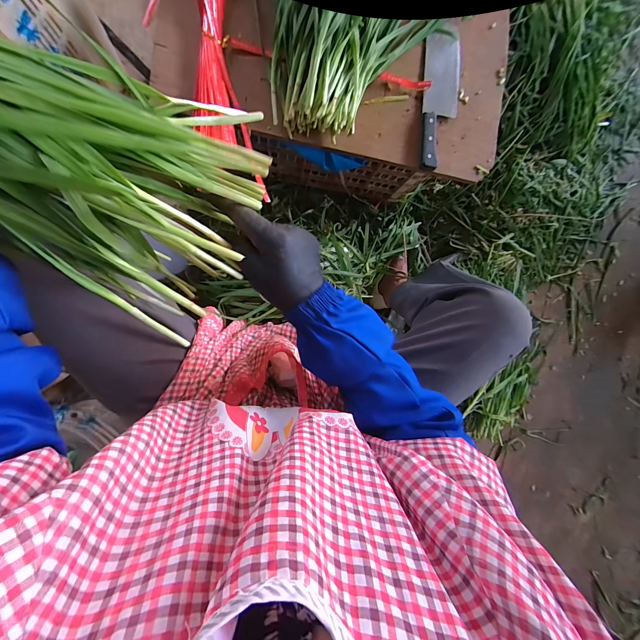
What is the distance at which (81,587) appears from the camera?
0.482ft

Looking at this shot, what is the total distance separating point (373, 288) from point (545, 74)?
2.030ft

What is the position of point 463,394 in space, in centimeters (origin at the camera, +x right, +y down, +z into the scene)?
(20.1, 10.5, 40.6)

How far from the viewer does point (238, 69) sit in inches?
18.51

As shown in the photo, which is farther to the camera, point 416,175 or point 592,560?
point 592,560

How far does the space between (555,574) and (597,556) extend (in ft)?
3.956

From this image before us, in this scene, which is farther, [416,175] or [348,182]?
[348,182]

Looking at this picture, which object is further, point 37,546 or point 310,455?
point 310,455

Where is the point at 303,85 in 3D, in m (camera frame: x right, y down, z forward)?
(-0.025, -0.358, 0.441)

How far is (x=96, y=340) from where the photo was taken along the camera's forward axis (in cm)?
33.8

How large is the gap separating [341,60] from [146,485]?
583mm

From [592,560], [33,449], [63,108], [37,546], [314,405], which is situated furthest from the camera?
[592,560]

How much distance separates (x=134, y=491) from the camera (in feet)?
0.655

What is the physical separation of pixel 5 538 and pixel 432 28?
794 mm

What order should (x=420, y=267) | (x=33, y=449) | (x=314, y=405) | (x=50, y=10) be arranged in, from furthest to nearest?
(x=420, y=267)
(x=50, y=10)
(x=314, y=405)
(x=33, y=449)

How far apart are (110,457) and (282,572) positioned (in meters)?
0.137

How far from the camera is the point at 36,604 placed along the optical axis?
0.127 m

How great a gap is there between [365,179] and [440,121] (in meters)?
0.173

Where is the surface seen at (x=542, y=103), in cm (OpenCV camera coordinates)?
(52.6, -51.3, 68.6)

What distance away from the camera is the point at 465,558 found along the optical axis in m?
0.178

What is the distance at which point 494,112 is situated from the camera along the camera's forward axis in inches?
21.11

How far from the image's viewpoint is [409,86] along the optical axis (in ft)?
1.677

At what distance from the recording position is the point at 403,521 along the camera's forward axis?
0.635 ft
